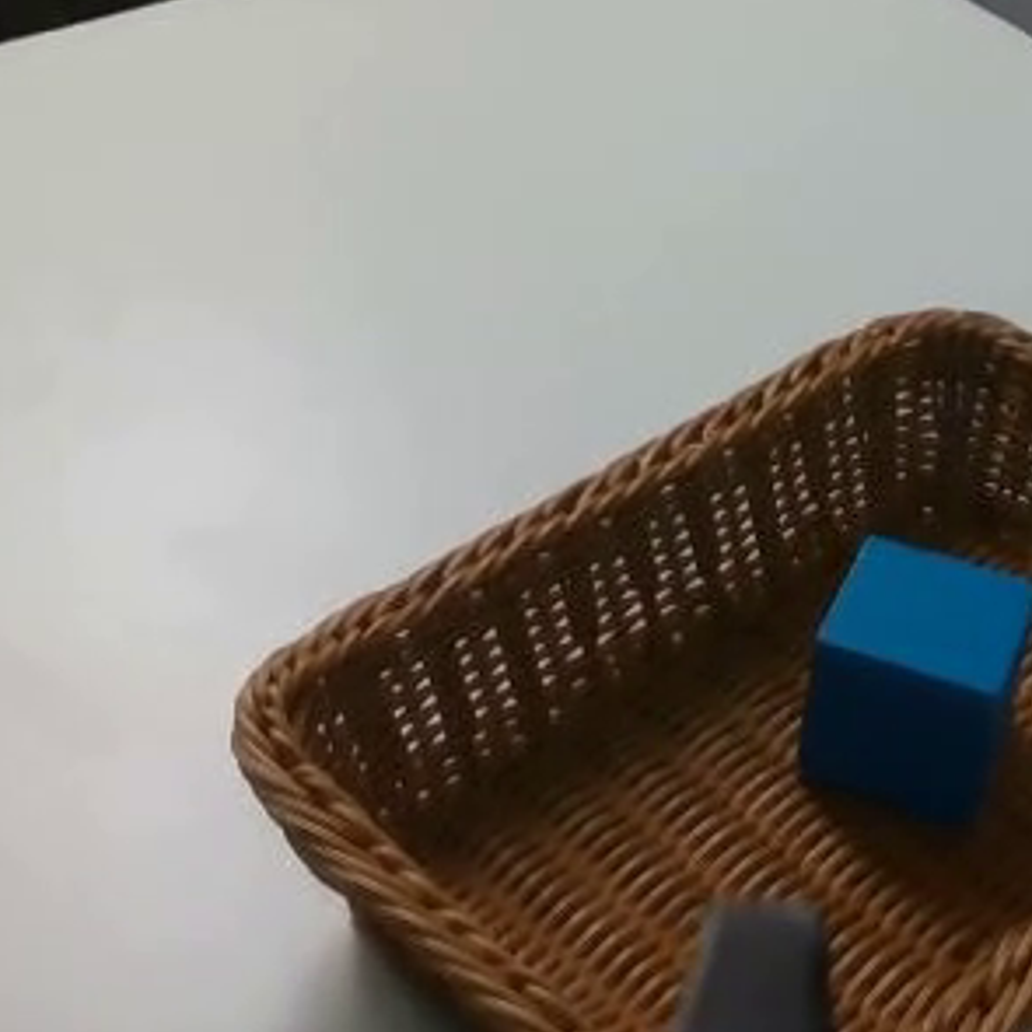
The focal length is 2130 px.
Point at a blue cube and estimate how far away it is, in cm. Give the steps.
Location: (918, 673)
Edge pixels: (879, 804), (947, 554)
Apparent span = sqrt((947 - 879)**2 + (804 - 554)**2) = 259 px
True span ~ 7.1 cm
Depth = focal length * true span / apparent span = 2130 * 7.1 / 259 = 58.4 cm
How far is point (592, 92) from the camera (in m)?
0.913
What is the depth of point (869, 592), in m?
0.581
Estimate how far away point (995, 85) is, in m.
0.951
